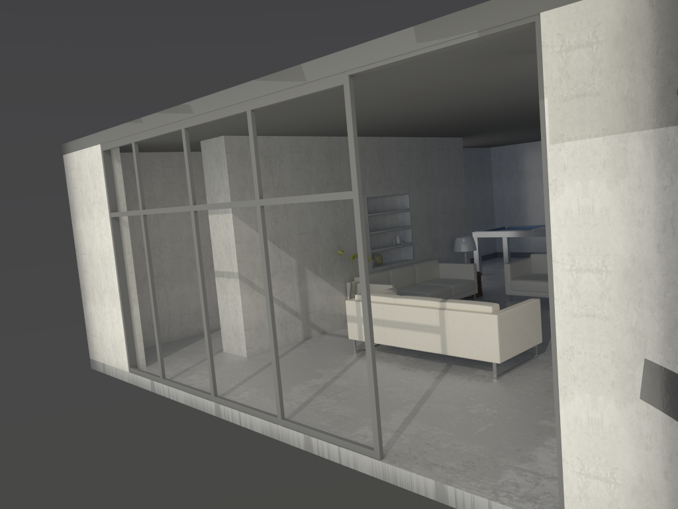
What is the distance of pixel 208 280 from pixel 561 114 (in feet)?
20.7

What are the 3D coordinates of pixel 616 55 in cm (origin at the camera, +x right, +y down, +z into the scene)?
(118, -84, 249)

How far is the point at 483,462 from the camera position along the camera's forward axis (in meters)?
3.71

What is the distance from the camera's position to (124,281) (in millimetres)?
6429

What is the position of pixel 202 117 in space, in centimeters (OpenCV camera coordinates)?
(-111, -112, 480)

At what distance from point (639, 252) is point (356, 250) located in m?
5.51

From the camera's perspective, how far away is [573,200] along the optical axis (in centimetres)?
270

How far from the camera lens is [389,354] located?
20.7 feet

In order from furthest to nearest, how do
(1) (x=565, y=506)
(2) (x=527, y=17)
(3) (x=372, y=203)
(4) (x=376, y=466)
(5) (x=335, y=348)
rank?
(3) (x=372, y=203) > (5) (x=335, y=348) > (4) (x=376, y=466) > (1) (x=565, y=506) > (2) (x=527, y=17)

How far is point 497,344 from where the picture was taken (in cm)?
516

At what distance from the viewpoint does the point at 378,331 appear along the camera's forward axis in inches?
243

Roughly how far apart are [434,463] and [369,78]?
254 cm

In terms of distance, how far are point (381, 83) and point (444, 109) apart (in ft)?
6.33

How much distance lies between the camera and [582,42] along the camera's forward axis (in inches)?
101

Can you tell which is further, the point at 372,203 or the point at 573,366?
the point at 372,203

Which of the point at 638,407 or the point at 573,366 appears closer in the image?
the point at 638,407

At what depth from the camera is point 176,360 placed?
6848mm

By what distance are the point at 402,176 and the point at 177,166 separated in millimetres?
3182

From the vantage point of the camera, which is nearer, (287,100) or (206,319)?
(287,100)

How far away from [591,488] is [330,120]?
4171 mm

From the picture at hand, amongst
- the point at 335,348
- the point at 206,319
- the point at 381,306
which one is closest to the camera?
the point at 206,319

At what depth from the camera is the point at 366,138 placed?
26.4 ft

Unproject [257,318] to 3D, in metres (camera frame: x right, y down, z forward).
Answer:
(-0.94, 0.74, 6.81)
